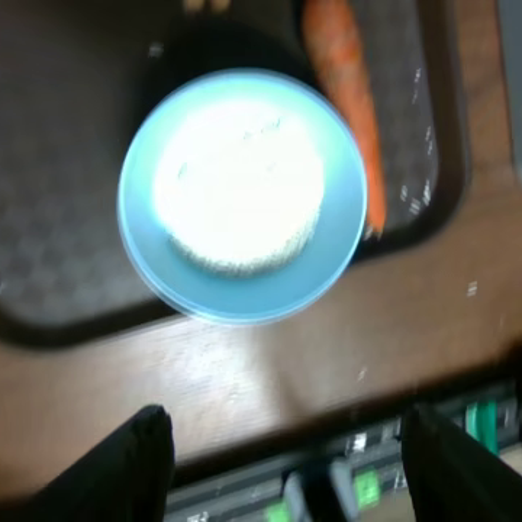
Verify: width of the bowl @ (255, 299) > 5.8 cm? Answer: Yes
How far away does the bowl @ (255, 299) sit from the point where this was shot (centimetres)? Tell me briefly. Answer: The bowl @ (255, 299) sits about 25.6 cm away.
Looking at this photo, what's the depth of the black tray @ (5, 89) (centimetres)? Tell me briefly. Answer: 23.4 cm.
